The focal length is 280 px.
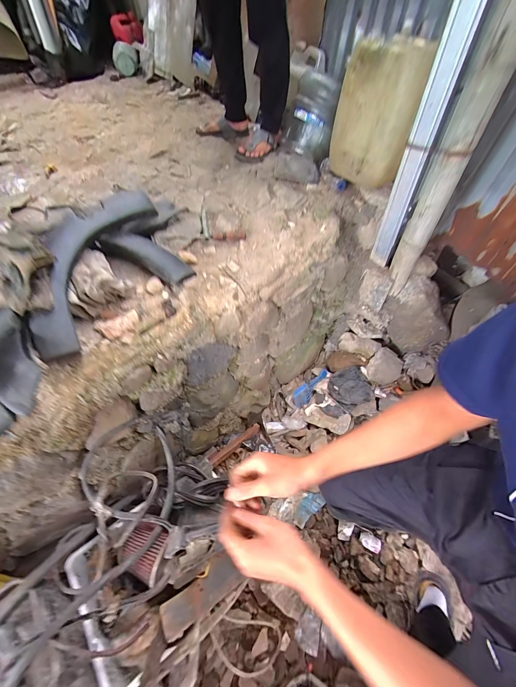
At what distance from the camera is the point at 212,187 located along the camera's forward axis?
46.26 inches

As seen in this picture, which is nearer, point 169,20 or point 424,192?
point 424,192

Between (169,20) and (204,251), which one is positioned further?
(169,20)

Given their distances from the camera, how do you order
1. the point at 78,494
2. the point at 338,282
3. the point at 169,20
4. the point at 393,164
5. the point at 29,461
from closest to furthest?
the point at 29,461 → the point at 78,494 → the point at 393,164 → the point at 338,282 → the point at 169,20

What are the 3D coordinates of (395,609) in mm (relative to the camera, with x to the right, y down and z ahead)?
(454, 875, 933)

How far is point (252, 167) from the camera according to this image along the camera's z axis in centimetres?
125.3

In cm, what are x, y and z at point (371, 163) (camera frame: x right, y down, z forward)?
(41.3, -65.3, 103.0)

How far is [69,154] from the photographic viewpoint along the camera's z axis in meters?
1.493

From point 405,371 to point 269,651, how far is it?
1.195 m

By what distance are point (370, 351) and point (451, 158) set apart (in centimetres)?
82.4

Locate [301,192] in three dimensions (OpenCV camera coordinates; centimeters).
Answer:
(17.3, -60.6, 113.8)

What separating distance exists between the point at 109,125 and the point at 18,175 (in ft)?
2.037

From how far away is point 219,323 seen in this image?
0.913 meters

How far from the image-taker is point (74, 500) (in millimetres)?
847

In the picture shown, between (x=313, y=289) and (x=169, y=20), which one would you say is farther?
(x=169, y=20)

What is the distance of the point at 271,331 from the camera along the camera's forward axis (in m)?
1.092

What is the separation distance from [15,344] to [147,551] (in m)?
0.611

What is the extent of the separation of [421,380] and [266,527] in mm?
1251

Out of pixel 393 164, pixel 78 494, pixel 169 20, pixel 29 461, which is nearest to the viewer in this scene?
pixel 29 461

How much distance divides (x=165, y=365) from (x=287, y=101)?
1.213m

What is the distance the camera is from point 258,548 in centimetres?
35.8

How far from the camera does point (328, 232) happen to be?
1.077 metres

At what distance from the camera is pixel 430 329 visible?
126.3 centimetres
